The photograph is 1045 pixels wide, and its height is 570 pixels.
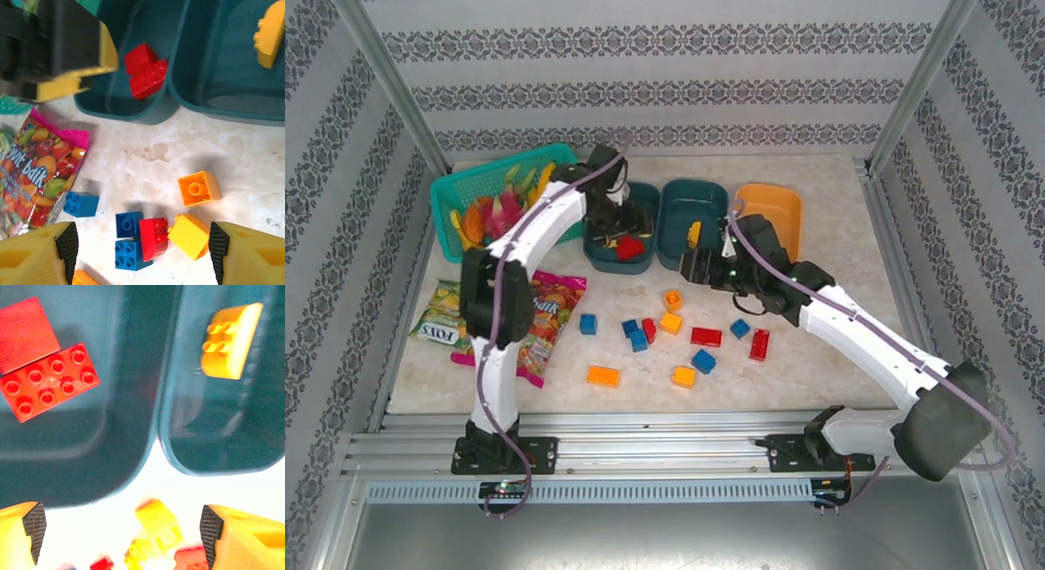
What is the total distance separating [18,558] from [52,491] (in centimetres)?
8.3

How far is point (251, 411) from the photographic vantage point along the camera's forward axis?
266 mm

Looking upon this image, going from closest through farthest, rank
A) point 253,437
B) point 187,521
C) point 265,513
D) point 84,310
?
1. point 84,310
2. point 253,437
3. point 187,521
4. point 265,513

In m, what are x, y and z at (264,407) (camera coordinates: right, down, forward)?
(0.128, -0.021, 0.256)

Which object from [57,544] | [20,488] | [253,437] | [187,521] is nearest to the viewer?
[20,488]

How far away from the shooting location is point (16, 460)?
0.171m

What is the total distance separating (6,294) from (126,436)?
127 mm

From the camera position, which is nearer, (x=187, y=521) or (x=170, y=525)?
(x=170, y=525)

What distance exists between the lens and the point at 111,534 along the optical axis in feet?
0.801

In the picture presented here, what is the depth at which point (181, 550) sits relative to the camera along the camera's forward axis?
11.71 inches

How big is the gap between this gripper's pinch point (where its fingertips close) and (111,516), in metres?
0.158

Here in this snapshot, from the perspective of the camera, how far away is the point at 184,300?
135 mm

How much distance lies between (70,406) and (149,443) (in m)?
0.076

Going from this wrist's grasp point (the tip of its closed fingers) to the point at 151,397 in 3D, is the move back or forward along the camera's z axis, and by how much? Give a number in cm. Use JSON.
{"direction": "forward", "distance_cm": 5.9}

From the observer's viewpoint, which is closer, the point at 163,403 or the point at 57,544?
the point at 163,403

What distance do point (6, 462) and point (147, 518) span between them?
0.466 feet

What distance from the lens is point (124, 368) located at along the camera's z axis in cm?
18.5

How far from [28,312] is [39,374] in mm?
38

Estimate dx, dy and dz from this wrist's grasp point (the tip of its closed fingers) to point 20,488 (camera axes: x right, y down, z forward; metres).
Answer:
(-0.072, 0.005, 0.052)

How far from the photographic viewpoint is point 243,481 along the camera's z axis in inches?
12.68

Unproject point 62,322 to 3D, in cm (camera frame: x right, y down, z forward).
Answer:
(-5.9, -7.8, 16.8)

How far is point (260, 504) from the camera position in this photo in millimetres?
355

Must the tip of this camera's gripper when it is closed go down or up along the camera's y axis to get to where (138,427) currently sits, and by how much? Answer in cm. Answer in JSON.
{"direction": "up", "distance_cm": 3.5}

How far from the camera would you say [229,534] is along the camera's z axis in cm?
7.3

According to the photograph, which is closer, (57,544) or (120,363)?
(120,363)

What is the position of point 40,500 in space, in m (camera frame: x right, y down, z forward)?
(-0.063, 0.045, 0.138)

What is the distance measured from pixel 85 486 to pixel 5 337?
10.6 cm
